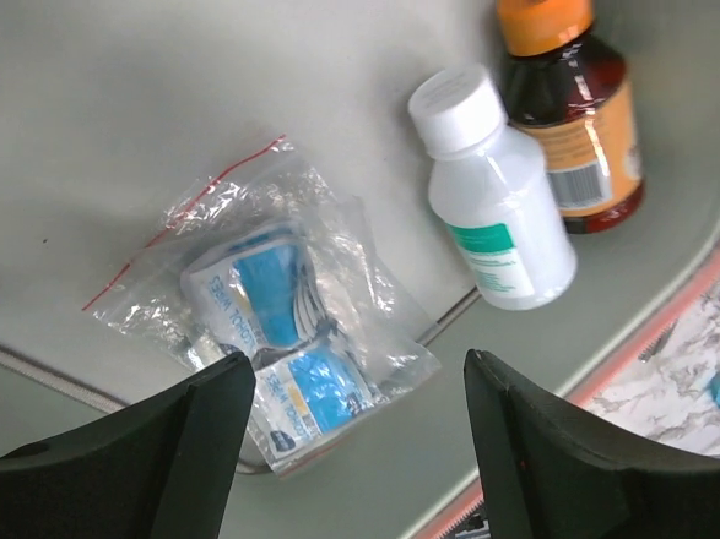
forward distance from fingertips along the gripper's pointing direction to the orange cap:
9 centimetres
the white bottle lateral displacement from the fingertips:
right 5 centimetres
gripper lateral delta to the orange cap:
right 6 centimetres
